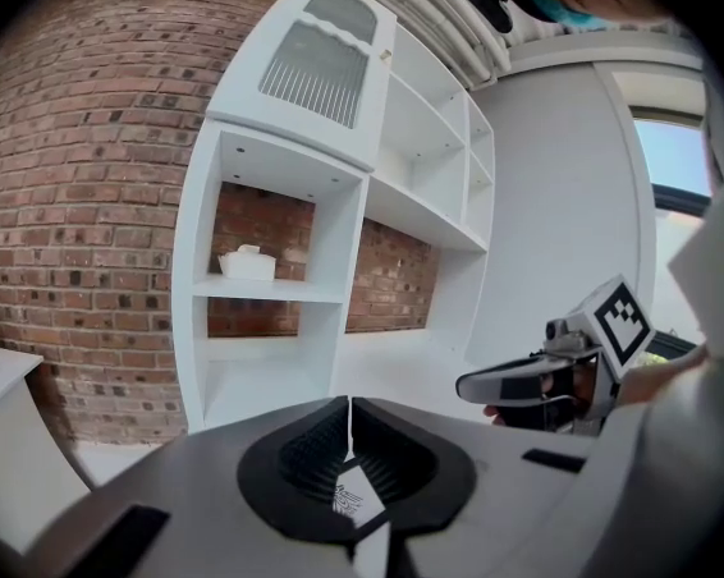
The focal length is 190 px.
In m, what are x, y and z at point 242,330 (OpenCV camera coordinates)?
(-0.379, 0.130, 0.539)

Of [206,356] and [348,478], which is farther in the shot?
[206,356]

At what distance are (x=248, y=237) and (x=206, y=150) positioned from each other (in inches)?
13.52

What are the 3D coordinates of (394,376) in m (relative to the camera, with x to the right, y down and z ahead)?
(0.109, 0.284, 0.590)

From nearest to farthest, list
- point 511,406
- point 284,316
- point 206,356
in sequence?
point 511,406 < point 206,356 < point 284,316

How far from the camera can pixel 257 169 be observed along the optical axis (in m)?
0.33

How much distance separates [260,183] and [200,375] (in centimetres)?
43.7

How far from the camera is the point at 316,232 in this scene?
50.1 cm

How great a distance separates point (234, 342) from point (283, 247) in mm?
323

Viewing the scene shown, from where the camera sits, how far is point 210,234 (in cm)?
34.8

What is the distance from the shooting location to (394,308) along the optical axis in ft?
3.15

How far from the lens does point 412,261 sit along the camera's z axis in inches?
38.68

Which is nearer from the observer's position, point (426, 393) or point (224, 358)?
point (224, 358)

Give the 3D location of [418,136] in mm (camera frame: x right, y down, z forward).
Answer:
(210, -550, 592)

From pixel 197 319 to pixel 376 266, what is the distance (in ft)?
2.25

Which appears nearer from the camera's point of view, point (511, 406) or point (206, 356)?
point (511, 406)

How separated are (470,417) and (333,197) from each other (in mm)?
662

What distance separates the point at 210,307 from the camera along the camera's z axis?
47.2 cm

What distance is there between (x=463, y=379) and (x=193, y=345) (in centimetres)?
35.9

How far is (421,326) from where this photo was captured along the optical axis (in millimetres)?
1145

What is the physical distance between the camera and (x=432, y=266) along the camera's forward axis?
1.11 meters

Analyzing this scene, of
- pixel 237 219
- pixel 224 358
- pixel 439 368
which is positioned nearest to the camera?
pixel 224 358

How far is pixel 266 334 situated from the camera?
590 millimetres
